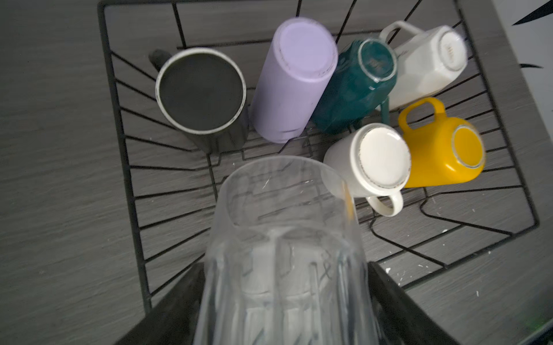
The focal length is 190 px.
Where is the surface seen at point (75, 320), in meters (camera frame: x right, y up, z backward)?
(-0.246, -0.172, -0.228)

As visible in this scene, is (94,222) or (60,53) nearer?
(94,222)

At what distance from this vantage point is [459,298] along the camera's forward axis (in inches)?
13.27

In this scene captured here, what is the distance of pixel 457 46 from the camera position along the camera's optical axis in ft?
0.782

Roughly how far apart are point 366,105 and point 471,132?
141mm

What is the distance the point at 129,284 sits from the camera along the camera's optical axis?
0.244 metres

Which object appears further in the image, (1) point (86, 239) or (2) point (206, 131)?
(1) point (86, 239)

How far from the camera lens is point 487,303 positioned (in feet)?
1.136

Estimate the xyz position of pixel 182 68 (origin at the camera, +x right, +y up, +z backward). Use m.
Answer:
(-0.094, 0.083, -0.178)

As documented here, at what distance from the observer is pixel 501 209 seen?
0.389 metres

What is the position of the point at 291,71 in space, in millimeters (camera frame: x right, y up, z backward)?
(7, 74, -163)

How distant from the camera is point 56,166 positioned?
9.76 inches

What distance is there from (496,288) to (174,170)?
592mm

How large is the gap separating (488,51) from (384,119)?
464mm

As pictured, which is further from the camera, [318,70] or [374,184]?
[374,184]

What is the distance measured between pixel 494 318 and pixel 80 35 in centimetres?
80.4

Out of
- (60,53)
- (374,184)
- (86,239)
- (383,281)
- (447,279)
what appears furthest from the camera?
(447,279)

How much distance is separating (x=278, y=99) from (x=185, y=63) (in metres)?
0.092

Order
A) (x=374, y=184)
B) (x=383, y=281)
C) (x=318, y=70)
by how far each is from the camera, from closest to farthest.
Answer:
(x=383, y=281)
(x=318, y=70)
(x=374, y=184)

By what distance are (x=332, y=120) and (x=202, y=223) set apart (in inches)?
8.87

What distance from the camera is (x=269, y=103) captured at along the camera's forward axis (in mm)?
210

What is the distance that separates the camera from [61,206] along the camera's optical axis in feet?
0.796

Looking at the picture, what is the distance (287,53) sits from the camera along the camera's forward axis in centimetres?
16.4
